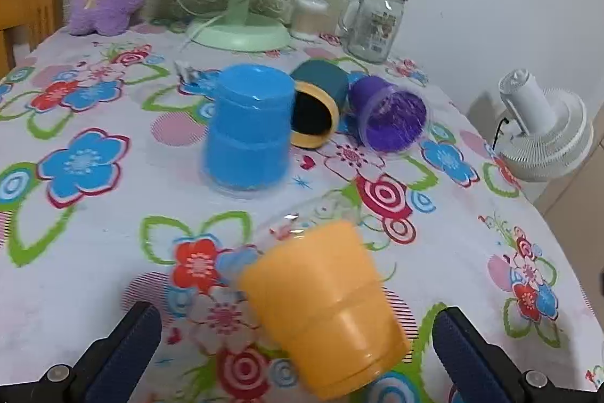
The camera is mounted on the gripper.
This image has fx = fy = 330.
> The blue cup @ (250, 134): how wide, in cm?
5.8 cm
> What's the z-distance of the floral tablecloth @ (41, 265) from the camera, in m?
0.162 m
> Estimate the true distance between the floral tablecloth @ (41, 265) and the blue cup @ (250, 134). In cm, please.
16.4 cm
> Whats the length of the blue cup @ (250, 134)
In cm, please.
9.2 cm
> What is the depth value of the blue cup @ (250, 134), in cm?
20.6 cm
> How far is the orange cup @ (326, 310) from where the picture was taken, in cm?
12.6 cm
